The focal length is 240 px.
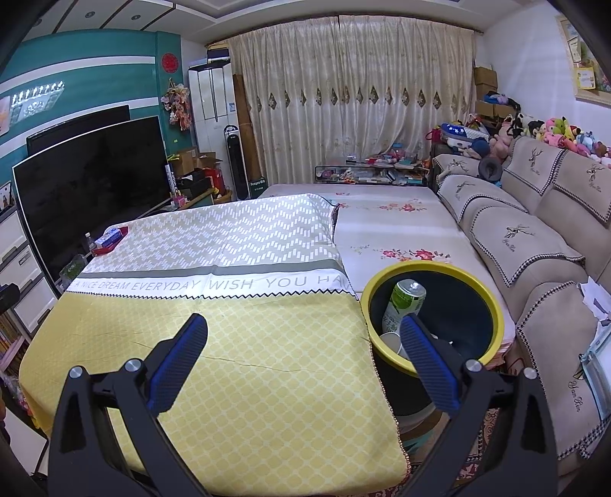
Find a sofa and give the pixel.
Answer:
(535,245)

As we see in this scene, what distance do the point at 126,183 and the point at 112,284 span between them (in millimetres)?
1665

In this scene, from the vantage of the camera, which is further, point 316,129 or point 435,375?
point 316,129

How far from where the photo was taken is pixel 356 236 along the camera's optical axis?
1.459 m

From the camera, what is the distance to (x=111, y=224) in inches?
53.29

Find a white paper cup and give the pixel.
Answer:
(391, 342)

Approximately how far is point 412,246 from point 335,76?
2218 millimetres

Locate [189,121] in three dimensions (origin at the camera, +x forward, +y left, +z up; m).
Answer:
(2.098, 1.255, 1.442)

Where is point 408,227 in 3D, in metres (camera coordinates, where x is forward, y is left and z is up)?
(1.504, -0.728, 0.164)

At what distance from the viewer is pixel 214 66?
1.897 metres

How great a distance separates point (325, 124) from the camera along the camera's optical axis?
2.571 metres

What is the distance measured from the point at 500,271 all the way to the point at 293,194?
6.542 ft

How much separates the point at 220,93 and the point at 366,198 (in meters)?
1.992

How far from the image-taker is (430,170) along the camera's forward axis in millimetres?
2203

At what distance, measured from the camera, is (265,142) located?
9.064ft

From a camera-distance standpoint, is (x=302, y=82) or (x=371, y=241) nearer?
(x=371, y=241)

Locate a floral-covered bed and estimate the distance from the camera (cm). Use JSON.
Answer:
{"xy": [390, 226], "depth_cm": 154.5}

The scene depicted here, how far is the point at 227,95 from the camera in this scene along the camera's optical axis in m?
2.153

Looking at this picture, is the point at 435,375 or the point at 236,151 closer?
the point at 435,375

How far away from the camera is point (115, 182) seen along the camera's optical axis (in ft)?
4.424
